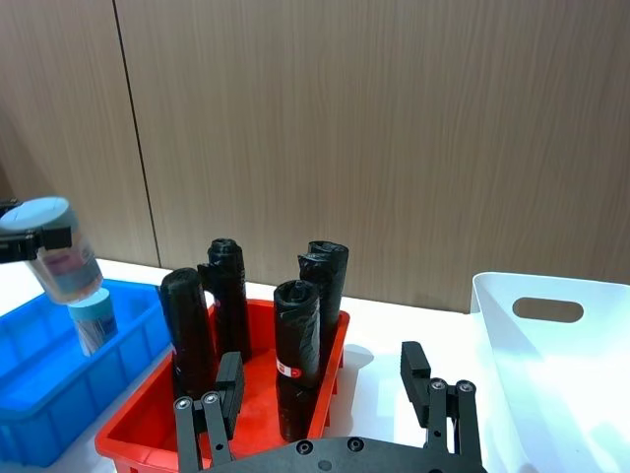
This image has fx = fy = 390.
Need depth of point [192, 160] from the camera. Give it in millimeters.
Roughly 661 mm from the viewpoint.
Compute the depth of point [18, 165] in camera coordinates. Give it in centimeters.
Somewhere near 78.6 cm.
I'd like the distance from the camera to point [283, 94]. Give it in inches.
Looks like 22.6 in.
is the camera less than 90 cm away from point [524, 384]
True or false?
True.
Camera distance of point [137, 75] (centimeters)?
It's 63.6 cm away.
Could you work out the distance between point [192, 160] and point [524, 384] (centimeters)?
Estimated: 58.7 cm.
